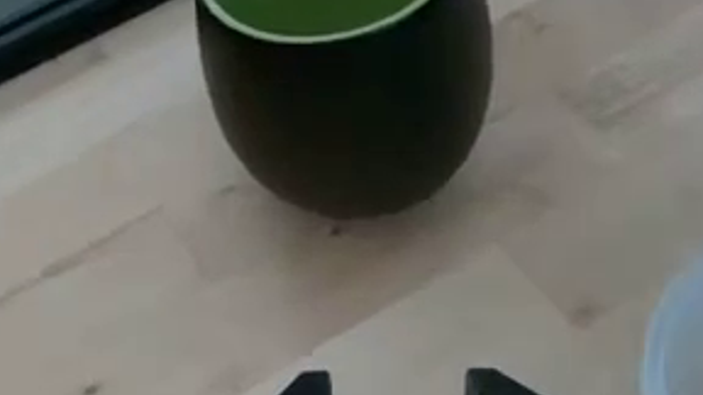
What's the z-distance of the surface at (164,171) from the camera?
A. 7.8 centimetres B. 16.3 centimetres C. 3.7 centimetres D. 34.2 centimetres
D.
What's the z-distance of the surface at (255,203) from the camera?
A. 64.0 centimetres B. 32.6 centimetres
B.
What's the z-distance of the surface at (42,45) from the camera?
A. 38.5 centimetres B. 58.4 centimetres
A.
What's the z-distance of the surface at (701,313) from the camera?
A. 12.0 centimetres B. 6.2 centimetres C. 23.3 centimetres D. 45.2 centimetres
C.
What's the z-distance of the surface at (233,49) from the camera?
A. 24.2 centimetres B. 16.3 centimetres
A.
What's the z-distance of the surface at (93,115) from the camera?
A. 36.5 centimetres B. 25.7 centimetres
A.
